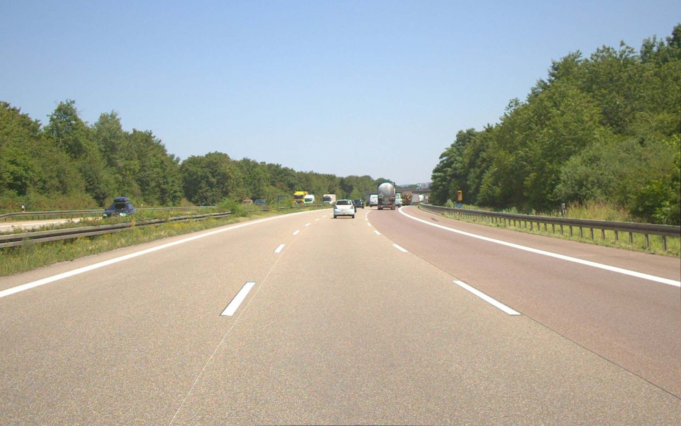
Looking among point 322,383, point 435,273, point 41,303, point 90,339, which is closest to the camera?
point 322,383

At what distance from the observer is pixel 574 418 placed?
336 inches

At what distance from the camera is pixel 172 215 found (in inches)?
2201

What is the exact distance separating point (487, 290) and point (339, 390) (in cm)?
1100

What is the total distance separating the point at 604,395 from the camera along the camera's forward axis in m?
9.57

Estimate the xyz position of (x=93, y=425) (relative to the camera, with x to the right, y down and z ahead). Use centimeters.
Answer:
(-165, 145, 821)

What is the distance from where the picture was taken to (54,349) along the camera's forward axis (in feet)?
40.5

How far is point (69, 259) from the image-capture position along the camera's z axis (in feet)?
101

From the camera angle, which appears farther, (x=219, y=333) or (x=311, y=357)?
(x=219, y=333)

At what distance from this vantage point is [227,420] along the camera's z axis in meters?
8.46

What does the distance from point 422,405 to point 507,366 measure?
92.8 inches

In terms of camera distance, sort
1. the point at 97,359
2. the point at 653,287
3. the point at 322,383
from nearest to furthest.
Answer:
the point at 322,383, the point at 97,359, the point at 653,287

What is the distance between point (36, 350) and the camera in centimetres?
1250

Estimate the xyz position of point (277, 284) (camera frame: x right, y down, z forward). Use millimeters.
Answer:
(-1107, 1367, 22235)

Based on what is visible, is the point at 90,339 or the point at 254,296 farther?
the point at 254,296

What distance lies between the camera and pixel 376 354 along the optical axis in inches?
475

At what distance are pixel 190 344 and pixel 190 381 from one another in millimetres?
2736

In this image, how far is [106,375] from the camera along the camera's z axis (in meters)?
10.7

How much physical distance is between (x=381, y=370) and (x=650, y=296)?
31.1ft

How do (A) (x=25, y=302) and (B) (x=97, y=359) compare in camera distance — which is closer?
(B) (x=97, y=359)

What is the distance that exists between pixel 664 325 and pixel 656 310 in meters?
2.24

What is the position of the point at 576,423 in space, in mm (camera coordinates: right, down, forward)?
(1633, 1462, 8330)

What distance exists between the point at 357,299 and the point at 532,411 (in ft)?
32.8
